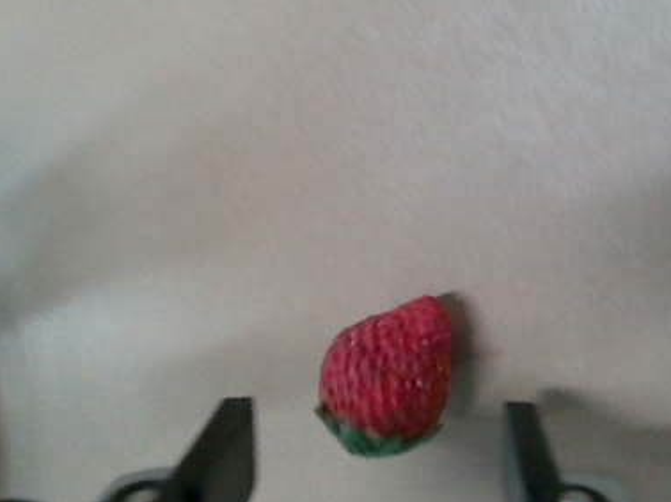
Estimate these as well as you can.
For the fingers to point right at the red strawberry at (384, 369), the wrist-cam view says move up.
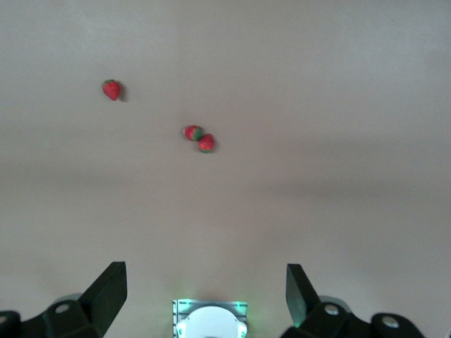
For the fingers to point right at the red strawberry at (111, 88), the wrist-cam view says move up.
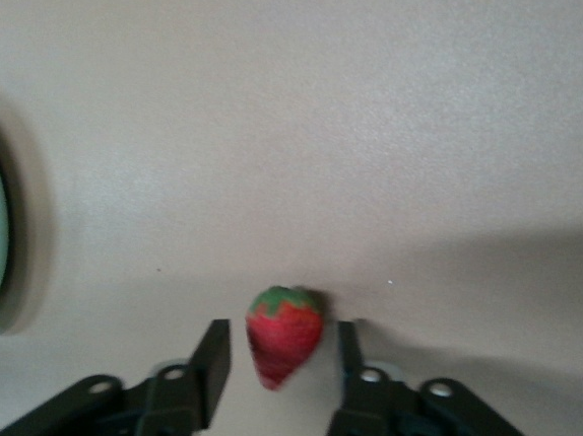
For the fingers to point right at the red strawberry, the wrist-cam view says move up.
